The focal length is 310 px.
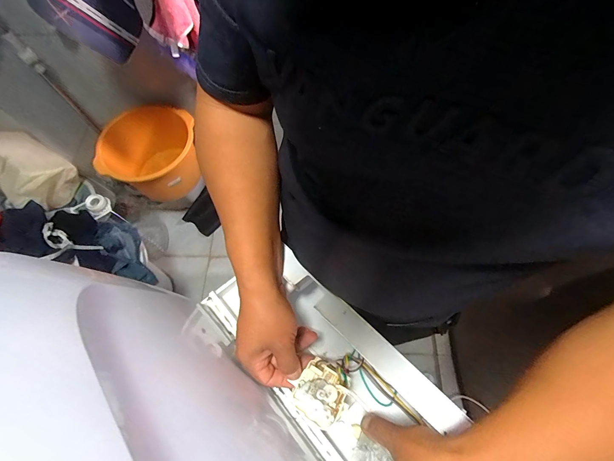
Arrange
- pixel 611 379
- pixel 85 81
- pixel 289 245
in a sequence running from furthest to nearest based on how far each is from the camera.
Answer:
pixel 85 81 > pixel 289 245 > pixel 611 379

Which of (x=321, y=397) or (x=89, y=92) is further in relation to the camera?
(x=89, y=92)

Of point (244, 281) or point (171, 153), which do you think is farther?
point (171, 153)

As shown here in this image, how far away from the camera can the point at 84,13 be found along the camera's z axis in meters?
0.600

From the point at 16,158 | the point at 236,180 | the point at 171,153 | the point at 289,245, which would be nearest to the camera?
the point at 236,180

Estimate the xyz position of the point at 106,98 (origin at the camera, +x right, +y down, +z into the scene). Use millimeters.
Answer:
(-698, -461, 1065)

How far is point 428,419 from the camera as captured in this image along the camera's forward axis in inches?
12.47

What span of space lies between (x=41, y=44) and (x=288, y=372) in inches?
40.72

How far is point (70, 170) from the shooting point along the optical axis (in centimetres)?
98.1

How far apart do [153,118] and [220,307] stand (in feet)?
3.098

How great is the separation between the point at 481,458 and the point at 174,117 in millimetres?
1326

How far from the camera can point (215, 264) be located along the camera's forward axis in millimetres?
1345

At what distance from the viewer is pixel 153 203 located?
51.70 inches

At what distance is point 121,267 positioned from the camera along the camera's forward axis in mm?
808

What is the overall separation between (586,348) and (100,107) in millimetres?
1349

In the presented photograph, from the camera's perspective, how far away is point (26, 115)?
86.1 centimetres

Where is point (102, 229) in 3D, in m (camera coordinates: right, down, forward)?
(-0.576, -0.002, 0.861)

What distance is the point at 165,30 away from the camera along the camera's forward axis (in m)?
0.670

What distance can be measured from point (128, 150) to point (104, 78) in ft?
0.765

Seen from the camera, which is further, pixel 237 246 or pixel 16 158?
pixel 16 158

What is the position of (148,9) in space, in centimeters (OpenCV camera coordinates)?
(-32.8, -45.7, 63.3)

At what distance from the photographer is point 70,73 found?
3.019ft

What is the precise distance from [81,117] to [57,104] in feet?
0.304
